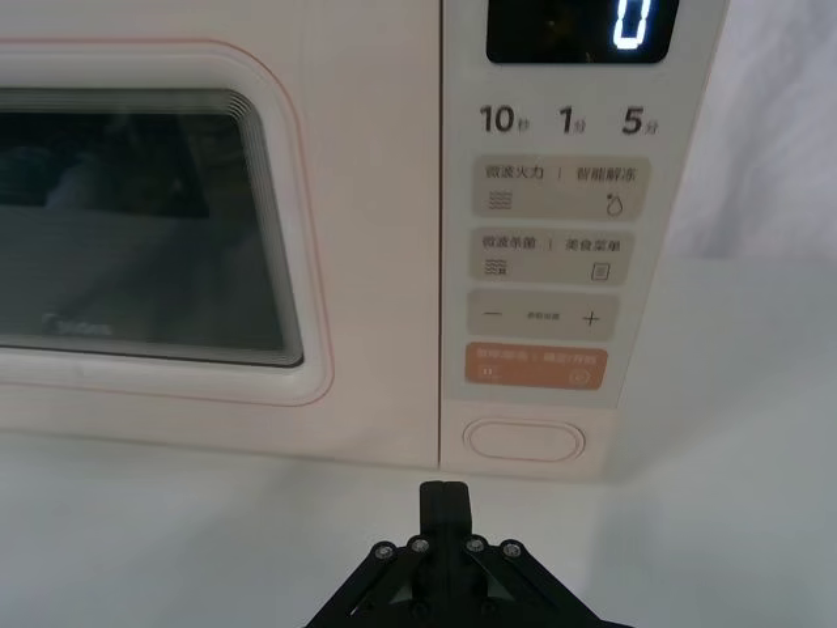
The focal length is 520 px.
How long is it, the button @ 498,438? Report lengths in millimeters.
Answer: It comes to about 58 mm.
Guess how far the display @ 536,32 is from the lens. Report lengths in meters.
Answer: Approximately 0.151 m.
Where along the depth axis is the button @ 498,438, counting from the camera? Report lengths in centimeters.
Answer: Maybe 25.0 cm.
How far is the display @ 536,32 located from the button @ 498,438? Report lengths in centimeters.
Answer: Estimated: 17.3 cm.
